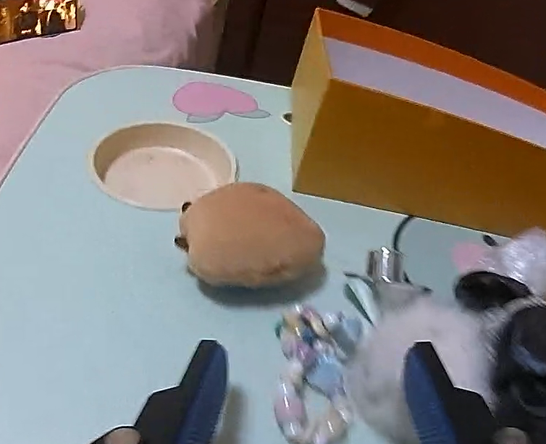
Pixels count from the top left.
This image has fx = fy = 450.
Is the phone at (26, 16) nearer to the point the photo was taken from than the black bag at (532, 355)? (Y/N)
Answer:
N
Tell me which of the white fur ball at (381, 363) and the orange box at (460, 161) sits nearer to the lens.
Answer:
the white fur ball
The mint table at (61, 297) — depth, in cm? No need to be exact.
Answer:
16 cm
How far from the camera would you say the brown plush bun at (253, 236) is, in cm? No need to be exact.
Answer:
17 cm
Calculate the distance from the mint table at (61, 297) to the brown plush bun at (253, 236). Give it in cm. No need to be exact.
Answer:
8 cm
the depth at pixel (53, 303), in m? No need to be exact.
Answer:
0.16 m
